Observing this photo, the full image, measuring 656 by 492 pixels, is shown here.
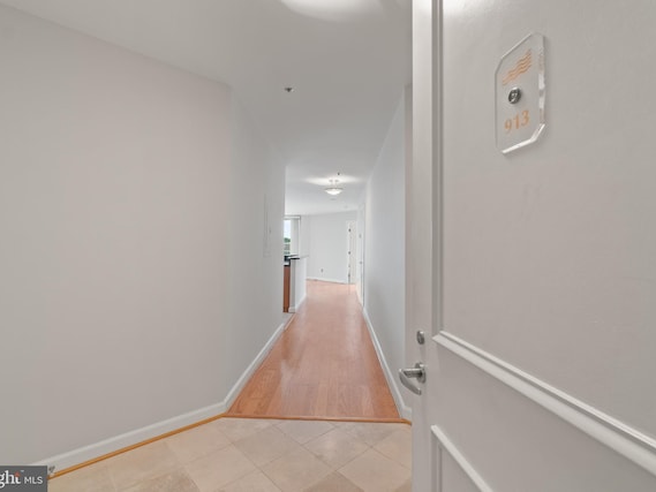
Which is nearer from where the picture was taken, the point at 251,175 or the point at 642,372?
the point at 642,372

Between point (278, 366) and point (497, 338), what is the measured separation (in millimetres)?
2861

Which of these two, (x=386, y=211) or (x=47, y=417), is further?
(x=386, y=211)

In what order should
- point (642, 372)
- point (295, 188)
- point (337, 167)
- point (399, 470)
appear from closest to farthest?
point (642, 372), point (399, 470), point (337, 167), point (295, 188)

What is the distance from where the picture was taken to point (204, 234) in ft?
6.82

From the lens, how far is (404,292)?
212cm

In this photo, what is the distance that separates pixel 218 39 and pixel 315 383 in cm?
277

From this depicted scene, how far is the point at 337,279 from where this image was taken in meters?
10.0

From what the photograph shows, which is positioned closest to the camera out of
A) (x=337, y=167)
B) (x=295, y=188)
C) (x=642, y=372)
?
(x=642, y=372)

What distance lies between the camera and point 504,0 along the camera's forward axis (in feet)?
1.56

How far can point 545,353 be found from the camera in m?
0.39

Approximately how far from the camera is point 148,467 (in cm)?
160

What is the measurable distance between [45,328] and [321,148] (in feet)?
9.71

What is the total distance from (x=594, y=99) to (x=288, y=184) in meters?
5.51

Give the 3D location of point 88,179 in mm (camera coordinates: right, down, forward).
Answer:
(-1411, -395, 1672)

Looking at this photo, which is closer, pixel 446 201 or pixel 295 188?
pixel 446 201

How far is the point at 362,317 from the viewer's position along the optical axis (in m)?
5.27

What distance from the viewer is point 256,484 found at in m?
1.47

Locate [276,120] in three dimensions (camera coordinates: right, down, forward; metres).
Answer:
(-0.50, -1.24, 2.72)

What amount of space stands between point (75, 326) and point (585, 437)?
221cm

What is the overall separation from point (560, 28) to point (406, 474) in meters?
1.96

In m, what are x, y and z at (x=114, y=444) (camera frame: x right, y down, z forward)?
(-1.29, 1.20, 1.71)

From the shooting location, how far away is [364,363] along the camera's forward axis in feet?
10.1
